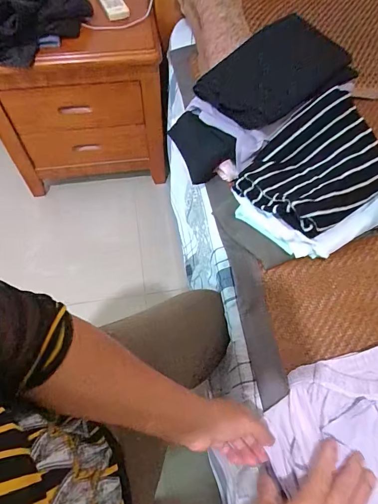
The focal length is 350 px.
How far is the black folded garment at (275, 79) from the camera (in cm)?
60.1
